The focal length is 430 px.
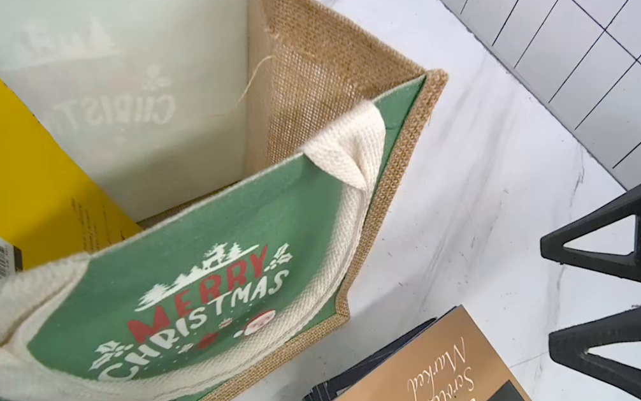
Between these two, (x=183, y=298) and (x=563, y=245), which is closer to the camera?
(x=183, y=298)

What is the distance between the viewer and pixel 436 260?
0.439 meters

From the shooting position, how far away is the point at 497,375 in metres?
0.299

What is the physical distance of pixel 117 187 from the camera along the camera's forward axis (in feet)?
1.172

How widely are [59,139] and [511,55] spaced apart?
0.658 m

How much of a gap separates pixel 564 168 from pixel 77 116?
55.0 cm

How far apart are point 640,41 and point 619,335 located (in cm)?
53.1

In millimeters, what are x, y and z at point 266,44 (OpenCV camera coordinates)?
(-29, -81, 260)

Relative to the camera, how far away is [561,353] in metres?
0.203

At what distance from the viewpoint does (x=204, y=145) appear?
1.239ft

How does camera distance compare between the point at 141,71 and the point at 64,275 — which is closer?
the point at 64,275

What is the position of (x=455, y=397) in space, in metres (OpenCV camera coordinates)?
(0.096, 0.131, 0.284)

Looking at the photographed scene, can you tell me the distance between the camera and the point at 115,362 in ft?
0.587

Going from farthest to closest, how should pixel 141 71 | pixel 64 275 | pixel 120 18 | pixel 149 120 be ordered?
pixel 149 120 > pixel 141 71 > pixel 120 18 > pixel 64 275

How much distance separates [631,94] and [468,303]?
406 millimetres

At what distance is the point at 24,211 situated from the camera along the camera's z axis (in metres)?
0.221

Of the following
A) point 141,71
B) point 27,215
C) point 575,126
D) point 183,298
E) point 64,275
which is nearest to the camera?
point 64,275

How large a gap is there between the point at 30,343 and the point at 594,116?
2.388 feet

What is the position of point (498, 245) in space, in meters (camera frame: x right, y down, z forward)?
(0.202, 0.049, 0.467)

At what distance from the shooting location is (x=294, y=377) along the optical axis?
0.346 m

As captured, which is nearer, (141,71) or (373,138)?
(373,138)

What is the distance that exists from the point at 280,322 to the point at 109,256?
132 millimetres

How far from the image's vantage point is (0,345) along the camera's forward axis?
118 millimetres
